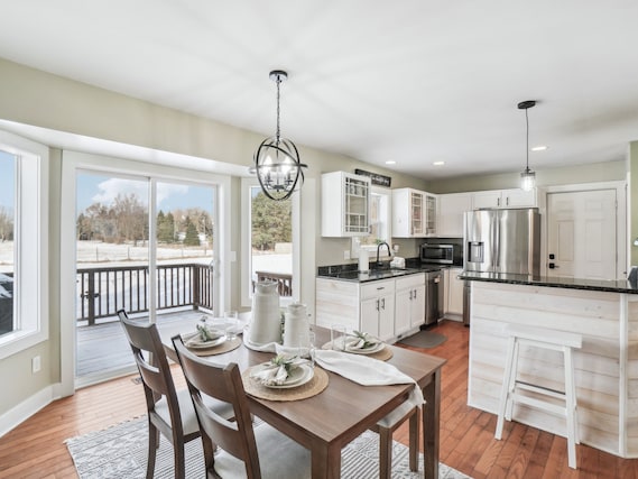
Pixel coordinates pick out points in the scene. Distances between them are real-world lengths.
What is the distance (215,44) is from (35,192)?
6.30 feet

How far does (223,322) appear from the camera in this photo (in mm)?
2141

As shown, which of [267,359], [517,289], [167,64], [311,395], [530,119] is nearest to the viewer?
[311,395]

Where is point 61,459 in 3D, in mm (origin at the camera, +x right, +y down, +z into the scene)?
(-1607, 1368, 1984)

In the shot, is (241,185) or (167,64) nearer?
(167,64)

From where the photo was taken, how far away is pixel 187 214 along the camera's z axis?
3574mm

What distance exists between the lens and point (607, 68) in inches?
87.7

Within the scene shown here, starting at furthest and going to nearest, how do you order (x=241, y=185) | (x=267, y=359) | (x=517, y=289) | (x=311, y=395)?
(x=241, y=185) > (x=517, y=289) > (x=267, y=359) > (x=311, y=395)

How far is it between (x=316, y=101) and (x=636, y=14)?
1869 mm

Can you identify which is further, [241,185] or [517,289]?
[241,185]

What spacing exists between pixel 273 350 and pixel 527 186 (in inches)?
109

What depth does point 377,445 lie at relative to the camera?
2.24 m

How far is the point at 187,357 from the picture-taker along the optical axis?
3.77ft

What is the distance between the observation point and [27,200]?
251 centimetres

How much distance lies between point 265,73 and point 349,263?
2.90 meters

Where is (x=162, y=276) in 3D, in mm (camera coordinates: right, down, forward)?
(-1719, 404, 3531)

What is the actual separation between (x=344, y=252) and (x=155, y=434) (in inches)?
125

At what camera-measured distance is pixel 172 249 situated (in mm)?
3483

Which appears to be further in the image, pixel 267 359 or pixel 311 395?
pixel 267 359

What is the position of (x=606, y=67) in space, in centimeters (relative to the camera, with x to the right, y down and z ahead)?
(185, -111, 221)

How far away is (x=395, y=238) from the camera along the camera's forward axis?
561 centimetres

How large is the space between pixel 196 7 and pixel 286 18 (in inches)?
17.1

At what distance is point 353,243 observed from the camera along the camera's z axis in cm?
465
